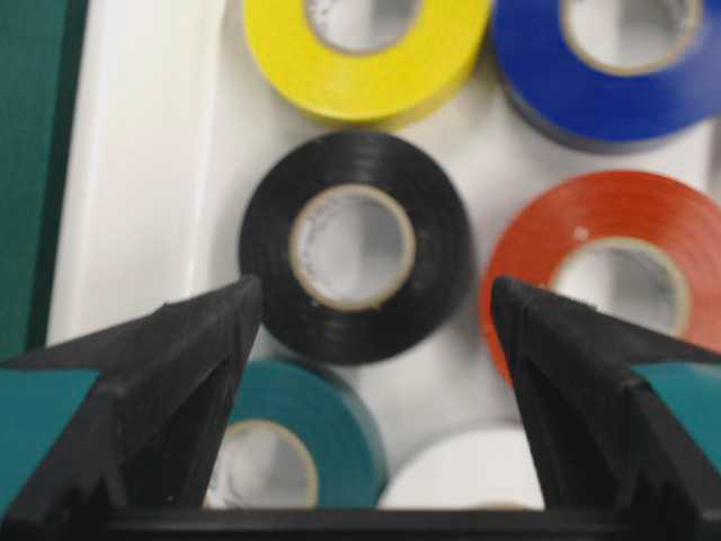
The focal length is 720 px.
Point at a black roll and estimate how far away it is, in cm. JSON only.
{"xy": [331, 335], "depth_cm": 20.8}
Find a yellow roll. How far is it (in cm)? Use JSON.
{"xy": [394, 83], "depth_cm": 20.7}
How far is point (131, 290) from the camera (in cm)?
21.9
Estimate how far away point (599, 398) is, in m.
0.100
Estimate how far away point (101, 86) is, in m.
0.203
